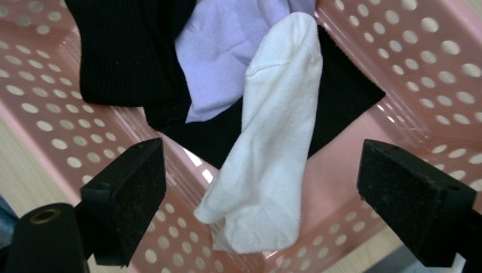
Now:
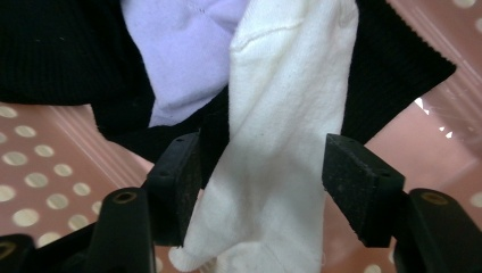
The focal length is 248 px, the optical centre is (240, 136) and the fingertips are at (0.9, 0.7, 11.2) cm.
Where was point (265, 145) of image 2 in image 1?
[265, 134]
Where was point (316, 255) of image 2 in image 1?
[296, 215]
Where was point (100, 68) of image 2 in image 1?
[158, 82]
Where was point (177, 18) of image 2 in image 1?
[211, 54]
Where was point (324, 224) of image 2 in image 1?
[302, 193]
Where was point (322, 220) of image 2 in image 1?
[300, 190]
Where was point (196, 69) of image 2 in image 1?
[221, 86]
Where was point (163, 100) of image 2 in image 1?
[197, 105]
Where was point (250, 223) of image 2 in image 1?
[252, 189]
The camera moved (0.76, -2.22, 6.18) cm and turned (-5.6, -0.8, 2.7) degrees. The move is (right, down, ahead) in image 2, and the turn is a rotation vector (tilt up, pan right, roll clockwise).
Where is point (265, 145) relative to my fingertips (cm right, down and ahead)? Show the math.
In image 1: (265, 134)
Lens distortion: small
Without the rotation = (265, 134) rotated by (5.6, 0.8, -2.7) degrees = (268, 108)
Disparity in y = 108 − 145 = -37 px
Pixels from centre = 108 − 136 = -28 px
Depth = (focal length × move down − pixels from centre × move ahead) ÷ disparity = (248 × (-2.22) − (-28) × 6.18) ÷ (-37) = (-550.56 − (-173.04)) ÷ (-37) = -377.52 ÷ (-37) = 10.2 cm
Right of the camera = (x − centre x) × depth ÷ focal length = (265 − 240) × 10.2 ÷ 248 = 1.0 cm
Down from the camera = (y − centre y) × depth ÷ focal length = (145 − 136) × 10.2 ÷ 248 = 0.4 cm
Offset = (right, down, depth) − fingertips = (1.0, 0.4, 10.2) − (0.9, 0.7, 11.2) = (0.1, -0.3, -1.0) cm
Between the fingers? yes
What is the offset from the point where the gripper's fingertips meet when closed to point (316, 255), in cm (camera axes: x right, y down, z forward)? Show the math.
In image 1: (296, 215)
Lens distortion: small
Without the rotation = (296, 215) rotated by (5.6, 0.8, -2.7) degrees = (301, 187)
Disparity in y = 187 − 255 = -68 px
Pixels from centre = 187 − 136 = 51 px
Depth = (focal length × move down − pixels from centre × move ahead) ÷ disparity = (248 × (-2.22) − 51 × 6.18) ÷ (-68) = (-550.56 − 315.18) ÷ (-68) = -865.74 ÷ (-68) = 12.7 cm
Right of the camera = (x − centre x) × depth ÷ focal length = (316 − 240) × 12.7 ÷ 248 = 3.9 cm
Down from the camera = (y − centre y) × depth ÷ focal length = (255 − 136) × 12.7 ÷ 248 = 6.1 cm
Offset = (right, down, depth) − fingertips = (3.9, 6.1, 12.7) − (0.9, 0.7, 11.2) = (3.0, 5.4, 1.5) cm
Between the fingers? no
